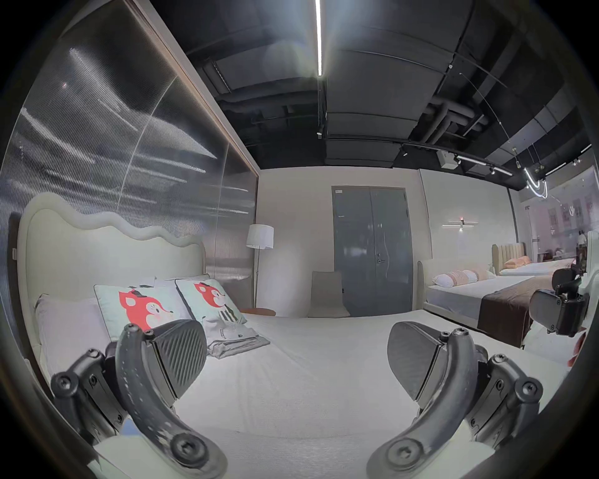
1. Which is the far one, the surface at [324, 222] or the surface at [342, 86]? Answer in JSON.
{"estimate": "surface at [324, 222]"}
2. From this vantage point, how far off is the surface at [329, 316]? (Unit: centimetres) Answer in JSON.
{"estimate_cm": 161}
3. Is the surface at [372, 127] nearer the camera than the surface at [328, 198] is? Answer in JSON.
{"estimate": true}
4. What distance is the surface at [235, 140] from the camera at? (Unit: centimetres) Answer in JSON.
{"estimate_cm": 216}
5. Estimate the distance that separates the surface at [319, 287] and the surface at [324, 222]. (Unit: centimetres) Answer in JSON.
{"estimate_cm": 126}
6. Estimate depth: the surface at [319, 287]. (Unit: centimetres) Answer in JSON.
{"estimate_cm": 210}
